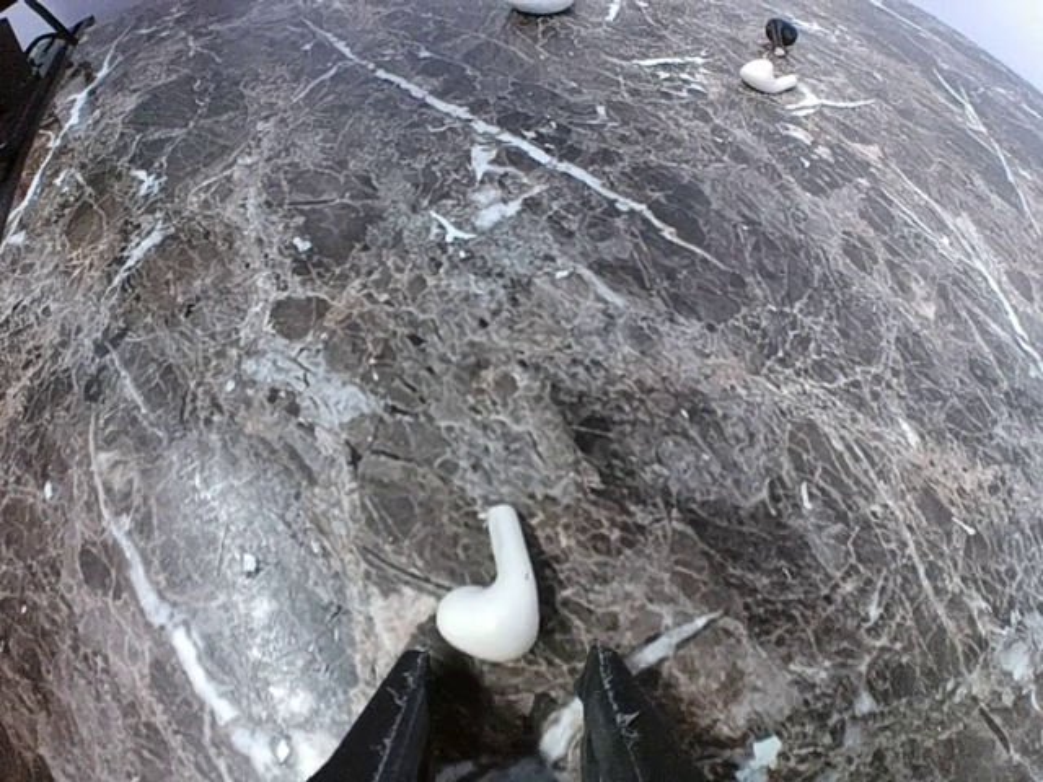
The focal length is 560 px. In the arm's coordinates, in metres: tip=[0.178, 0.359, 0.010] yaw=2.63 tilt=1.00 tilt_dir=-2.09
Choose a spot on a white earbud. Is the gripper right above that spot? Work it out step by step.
White earbud: pixel (491, 623)
Where the gripper would land: (507, 677)
Error right in the picture ≈ -0.003 m
Error up in the picture ≈ 0.009 m
Picture right, in the arm's axes = (cos(yaw), sin(yaw)) = (cos(2.63), sin(2.63)) = (-0.872, 0.490)
Picture up, in the arm's axes = (-sin(yaw), cos(yaw)) = (-0.490, -0.872)
Move = error right * picture right + error up * picture up = -0.003 * (-0.872, 0.490) + 0.009 * (-0.490, -0.872) = (-0.002, -0.009) m
Target = tip + move = (0.178, 0.359) + (-0.002, -0.009) = (0.176, 0.350) m
Length of the move = sqrt((-0.002)^2 + (-0.009)^2) = 0.009 m
Lined up (within 0.02 m)? 0.009 < 0.02, so yes
